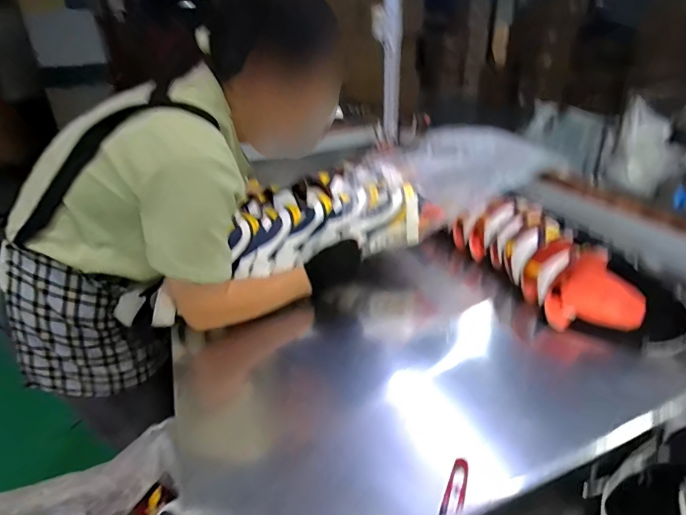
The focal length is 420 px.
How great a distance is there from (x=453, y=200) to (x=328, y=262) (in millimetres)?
345

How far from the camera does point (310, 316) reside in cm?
84.1

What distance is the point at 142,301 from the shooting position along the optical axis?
2.555 feet

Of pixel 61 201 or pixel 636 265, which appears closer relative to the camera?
pixel 61 201

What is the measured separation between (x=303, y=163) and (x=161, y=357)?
2.717ft

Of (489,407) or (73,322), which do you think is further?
(489,407)

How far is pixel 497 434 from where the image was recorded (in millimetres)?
863

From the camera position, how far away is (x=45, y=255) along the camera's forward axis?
0.659 meters

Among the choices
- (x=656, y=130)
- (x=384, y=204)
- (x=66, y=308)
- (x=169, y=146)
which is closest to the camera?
(x=169, y=146)

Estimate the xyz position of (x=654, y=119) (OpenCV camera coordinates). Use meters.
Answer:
(1.552, -0.687, 2.096)

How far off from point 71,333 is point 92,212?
0.218 meters

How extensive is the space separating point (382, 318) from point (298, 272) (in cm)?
26.3

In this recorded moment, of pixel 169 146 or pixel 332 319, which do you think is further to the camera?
pixel 332 319

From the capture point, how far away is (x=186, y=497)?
2.748ft

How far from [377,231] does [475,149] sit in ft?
1.164

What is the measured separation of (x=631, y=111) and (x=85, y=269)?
251.7cm

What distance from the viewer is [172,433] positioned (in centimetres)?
81.4

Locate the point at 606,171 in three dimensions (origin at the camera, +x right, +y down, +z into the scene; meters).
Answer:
(1.439, -0.468, 2.295)

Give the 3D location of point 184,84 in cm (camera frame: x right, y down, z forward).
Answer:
(-24.7, -27.0, 65.5)

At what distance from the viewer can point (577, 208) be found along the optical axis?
3.018 feet

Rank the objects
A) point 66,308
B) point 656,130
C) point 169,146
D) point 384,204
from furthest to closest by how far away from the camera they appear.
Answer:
point 656,130
point 384,204
point 66,308
point 169,146

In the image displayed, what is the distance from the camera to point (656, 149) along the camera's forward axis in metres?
2.129

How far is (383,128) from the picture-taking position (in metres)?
1.471
